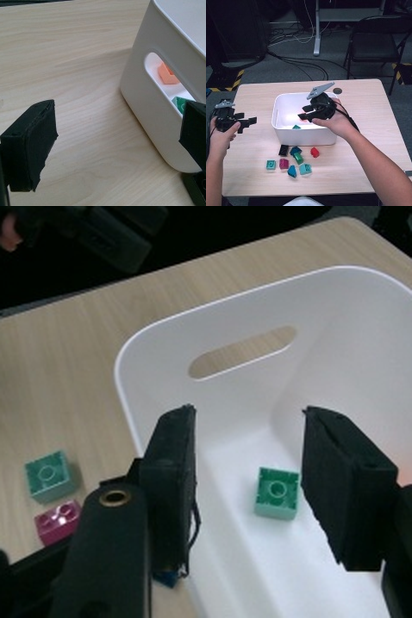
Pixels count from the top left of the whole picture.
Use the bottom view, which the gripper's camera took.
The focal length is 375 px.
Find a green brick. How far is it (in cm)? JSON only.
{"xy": [277, 493], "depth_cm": 28.8}
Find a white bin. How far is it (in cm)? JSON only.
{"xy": [386, 335], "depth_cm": 24.5}
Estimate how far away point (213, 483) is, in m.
0.309
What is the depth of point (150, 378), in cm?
23.1
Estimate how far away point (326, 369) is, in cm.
30.0
